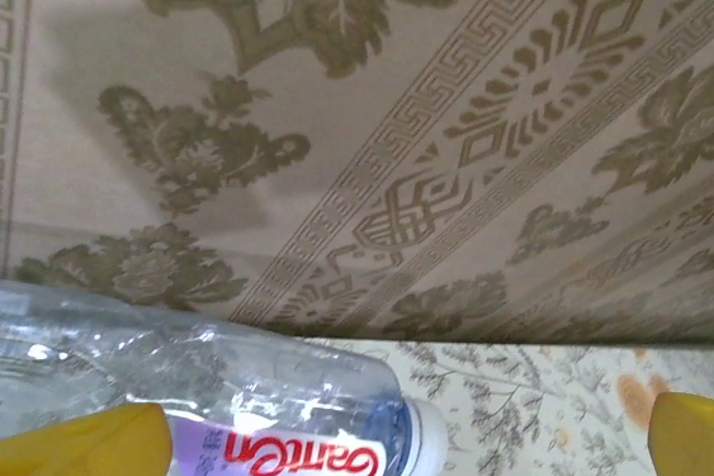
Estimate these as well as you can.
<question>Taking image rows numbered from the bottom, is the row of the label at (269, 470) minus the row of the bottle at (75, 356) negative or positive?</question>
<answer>negative</answer>
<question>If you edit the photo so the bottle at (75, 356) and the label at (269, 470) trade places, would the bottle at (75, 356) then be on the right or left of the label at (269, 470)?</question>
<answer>right</answer>
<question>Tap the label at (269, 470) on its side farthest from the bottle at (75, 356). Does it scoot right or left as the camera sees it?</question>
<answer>left</answer>
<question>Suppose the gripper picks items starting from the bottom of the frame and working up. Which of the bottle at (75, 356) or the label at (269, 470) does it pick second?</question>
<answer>the bottle</answer>
